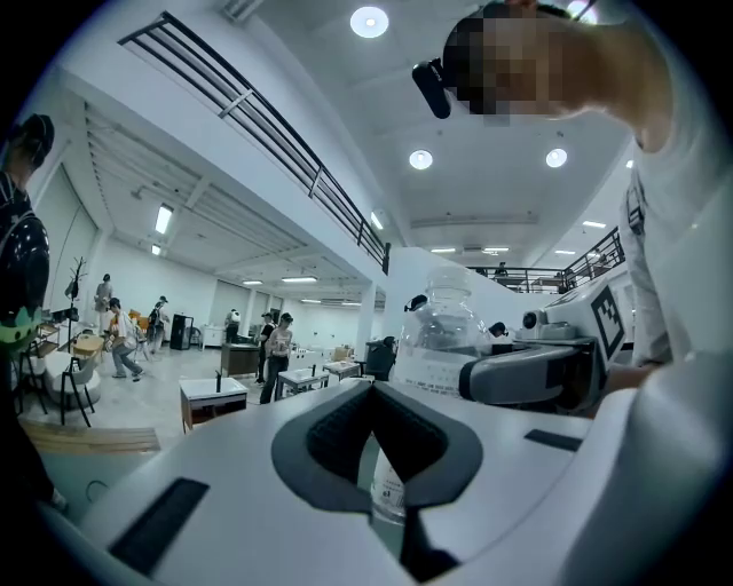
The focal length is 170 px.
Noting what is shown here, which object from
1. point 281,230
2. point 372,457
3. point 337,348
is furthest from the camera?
point 337,348

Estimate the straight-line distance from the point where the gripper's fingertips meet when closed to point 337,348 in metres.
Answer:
7.22

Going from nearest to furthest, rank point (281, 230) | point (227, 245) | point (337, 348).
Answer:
point (281, 230)
point (227, 245)
point (337, 348)

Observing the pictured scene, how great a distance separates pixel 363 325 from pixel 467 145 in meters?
5.35

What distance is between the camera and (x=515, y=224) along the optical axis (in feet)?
17.88

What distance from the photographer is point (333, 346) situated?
22.602 feet

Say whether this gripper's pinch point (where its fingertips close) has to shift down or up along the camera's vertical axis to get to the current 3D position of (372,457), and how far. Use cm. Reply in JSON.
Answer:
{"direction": "down", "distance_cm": 153.0}

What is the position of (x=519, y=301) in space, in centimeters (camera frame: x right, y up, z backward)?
(355.1, -12.8, -343.1)

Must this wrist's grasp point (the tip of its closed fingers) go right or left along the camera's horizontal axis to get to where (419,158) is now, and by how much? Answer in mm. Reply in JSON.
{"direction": "right", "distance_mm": 1113}

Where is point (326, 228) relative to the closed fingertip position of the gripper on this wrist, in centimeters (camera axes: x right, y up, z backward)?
(-65.4, 105.2, -230.3)

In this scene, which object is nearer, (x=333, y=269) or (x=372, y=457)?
(x=372, y=457)

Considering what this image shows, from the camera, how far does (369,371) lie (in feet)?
9.11

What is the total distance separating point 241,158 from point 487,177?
6.11 m

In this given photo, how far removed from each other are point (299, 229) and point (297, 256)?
1185 millimetres

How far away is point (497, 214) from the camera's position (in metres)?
5.42

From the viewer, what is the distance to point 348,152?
3.25m

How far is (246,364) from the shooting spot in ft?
11.21

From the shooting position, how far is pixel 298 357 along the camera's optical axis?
5.07 metres

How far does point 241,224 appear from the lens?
2383mm

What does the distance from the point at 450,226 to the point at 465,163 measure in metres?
3.10

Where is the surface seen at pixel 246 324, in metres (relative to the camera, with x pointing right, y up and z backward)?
(-4.869, -1.110, -5.936)

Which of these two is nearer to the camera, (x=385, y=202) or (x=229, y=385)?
(x=229, y=385)

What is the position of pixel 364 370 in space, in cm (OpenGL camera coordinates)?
(-10.8, -127.4, -285.0)

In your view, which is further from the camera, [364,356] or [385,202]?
[385,202]

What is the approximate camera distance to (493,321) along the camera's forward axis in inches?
138.26

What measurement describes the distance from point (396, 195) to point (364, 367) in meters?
5.46

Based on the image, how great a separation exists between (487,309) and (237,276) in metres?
7.75
